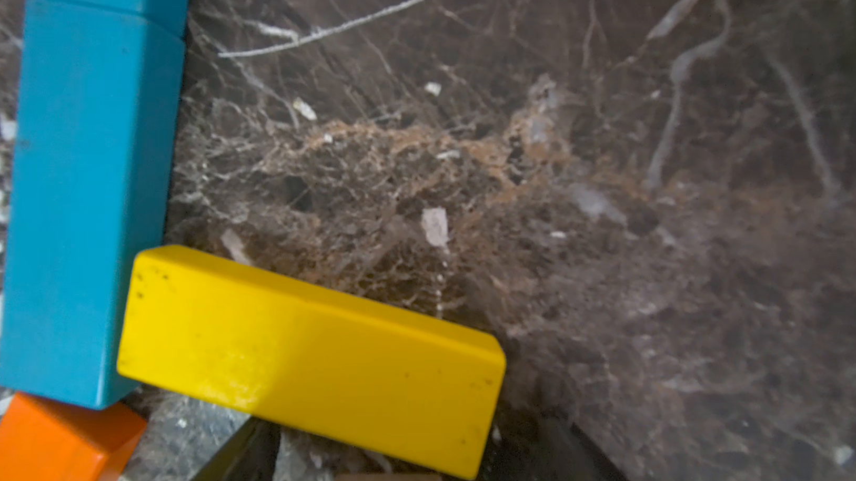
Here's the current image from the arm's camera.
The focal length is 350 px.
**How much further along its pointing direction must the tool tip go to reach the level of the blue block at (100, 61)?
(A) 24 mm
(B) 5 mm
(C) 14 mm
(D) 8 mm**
A

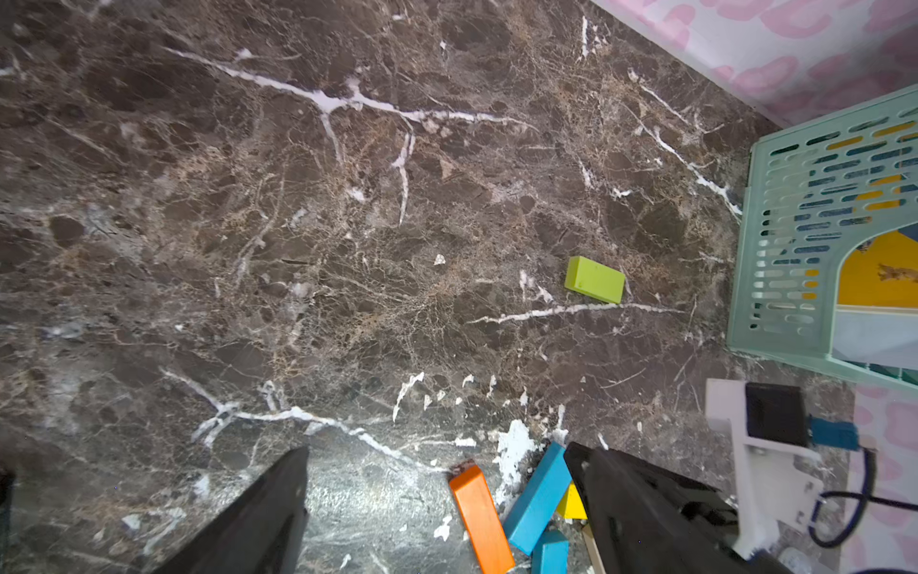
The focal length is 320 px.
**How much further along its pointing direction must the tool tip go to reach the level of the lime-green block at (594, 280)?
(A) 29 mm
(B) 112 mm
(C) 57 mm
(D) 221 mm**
D

